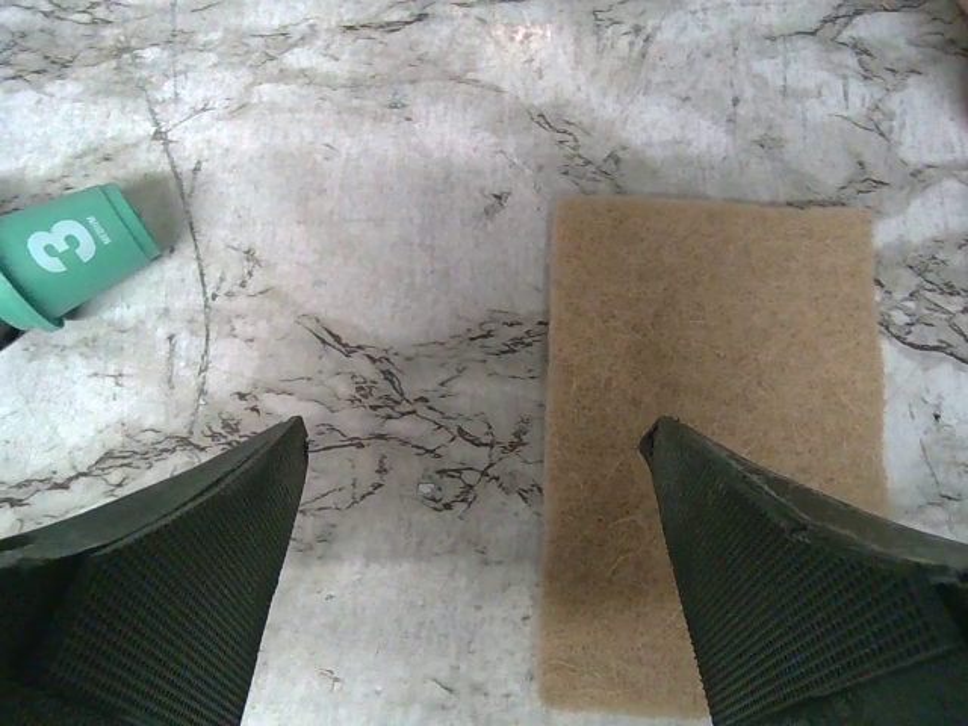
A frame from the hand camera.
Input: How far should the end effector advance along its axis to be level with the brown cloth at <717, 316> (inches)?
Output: around 1.8 in
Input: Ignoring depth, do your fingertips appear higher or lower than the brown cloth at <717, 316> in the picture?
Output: lower
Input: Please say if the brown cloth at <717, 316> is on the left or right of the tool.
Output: right
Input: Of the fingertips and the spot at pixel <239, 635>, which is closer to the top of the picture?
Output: the fingertips
